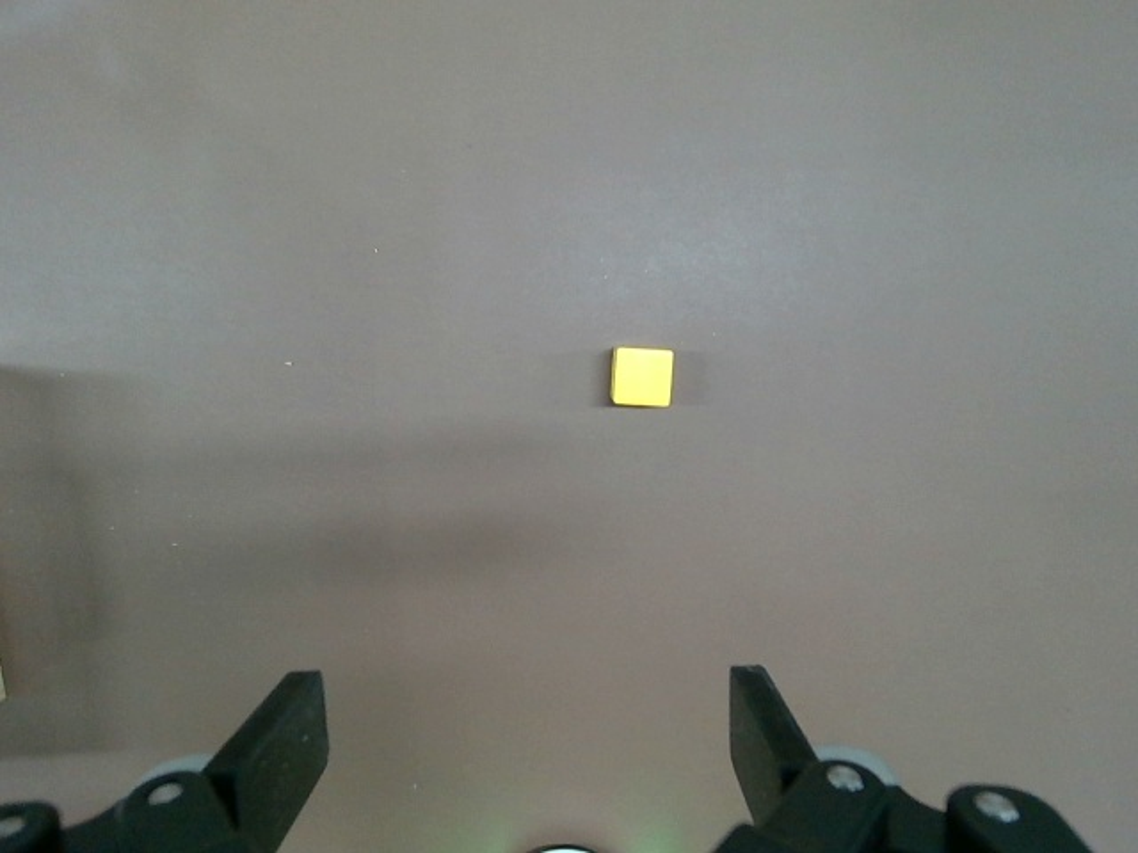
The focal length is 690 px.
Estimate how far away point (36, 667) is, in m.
0.699
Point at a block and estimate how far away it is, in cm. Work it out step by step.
Location: (642, 372)
Opposite edges: (612, 376), (671, 376)
Apparent span = 671 − 612 = 59 px
Physical span ≈ 5.3 cm
Distance = focal length × physical span / apparent span = 690 × 5.3 / 59 = 62.0 cm
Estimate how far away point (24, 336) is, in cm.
65.4
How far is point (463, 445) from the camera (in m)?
0.669
